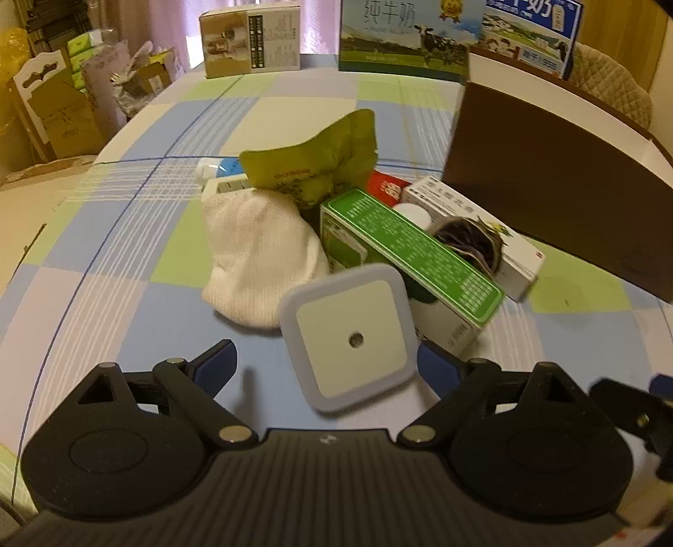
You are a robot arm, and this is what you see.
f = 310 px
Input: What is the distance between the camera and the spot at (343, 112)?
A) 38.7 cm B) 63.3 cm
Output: A
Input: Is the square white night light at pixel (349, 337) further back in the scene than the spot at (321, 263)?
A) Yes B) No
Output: B
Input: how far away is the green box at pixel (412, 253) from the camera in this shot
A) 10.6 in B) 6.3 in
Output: B
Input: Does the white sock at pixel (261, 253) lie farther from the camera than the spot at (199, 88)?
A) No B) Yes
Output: A
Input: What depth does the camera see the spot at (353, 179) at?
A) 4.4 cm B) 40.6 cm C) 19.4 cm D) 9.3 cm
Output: C
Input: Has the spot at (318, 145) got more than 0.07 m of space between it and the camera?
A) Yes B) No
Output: A
